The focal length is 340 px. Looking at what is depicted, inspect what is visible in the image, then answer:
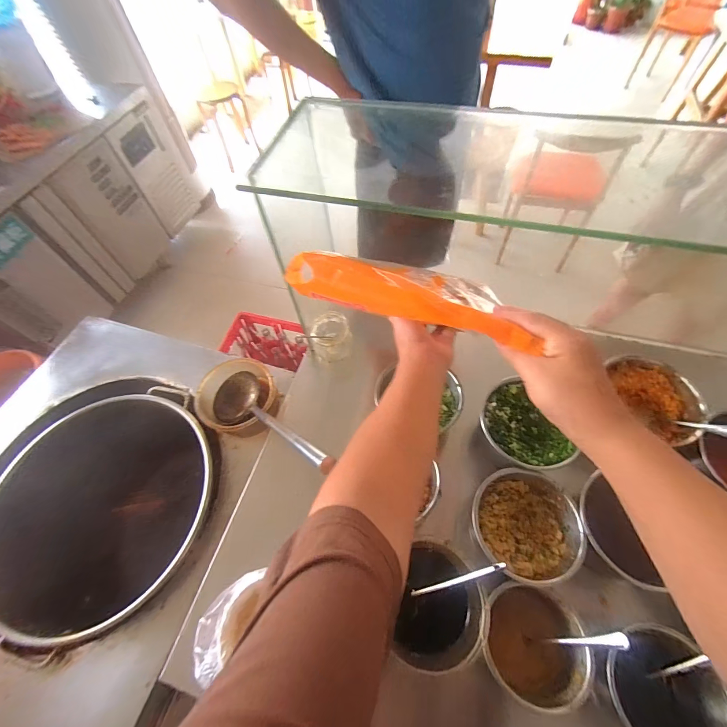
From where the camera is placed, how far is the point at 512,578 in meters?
0.466

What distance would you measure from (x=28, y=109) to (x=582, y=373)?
2105 mm

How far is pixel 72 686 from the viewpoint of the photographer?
531 millimetres

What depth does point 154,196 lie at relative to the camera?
1.723 metres

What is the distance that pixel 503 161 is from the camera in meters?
1.667

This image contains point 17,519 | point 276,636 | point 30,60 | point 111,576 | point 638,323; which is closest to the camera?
point 276,636

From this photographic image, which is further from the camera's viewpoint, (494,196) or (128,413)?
(494,196)

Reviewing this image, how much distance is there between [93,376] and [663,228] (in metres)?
1.462

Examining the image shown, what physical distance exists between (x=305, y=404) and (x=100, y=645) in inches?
20.19

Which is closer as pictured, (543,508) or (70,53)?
(543,508)

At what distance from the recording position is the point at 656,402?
57.8 cm

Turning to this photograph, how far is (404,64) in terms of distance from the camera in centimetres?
65.0

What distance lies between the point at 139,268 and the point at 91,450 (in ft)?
4.241

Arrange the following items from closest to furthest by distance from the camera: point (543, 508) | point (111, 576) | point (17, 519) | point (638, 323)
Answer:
point (543, 508), point (17, 519), point (111, 576), point (638, 323)

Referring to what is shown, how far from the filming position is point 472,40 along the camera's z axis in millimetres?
652

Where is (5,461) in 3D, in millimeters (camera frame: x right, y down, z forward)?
(-704, 194, 672)

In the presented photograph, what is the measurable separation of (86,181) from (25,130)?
252 millimetres

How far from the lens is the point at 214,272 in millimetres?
1975

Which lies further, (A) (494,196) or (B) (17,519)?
(A) (494,196)

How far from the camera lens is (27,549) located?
26.25 inches

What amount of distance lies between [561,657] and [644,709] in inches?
4.86

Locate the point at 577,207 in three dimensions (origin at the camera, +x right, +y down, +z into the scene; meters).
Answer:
(0.931, -0.677, 1.485)

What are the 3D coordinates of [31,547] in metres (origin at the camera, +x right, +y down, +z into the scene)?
(-0.653, 0.362, 0.672)
